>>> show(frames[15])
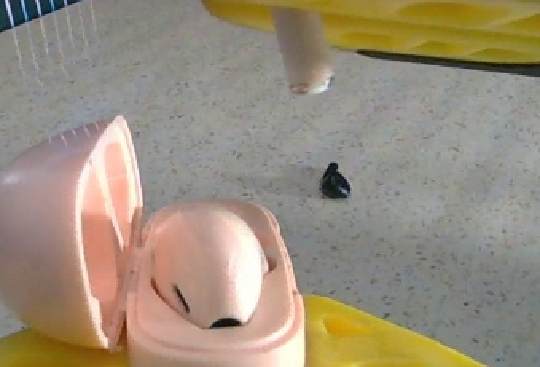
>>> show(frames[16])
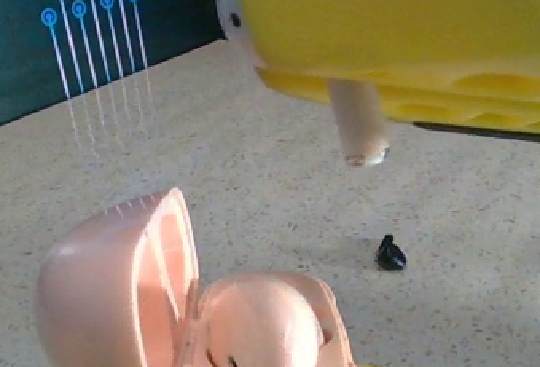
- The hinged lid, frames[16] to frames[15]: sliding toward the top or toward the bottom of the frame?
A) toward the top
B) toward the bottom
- A
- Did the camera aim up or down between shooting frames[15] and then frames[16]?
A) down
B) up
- B
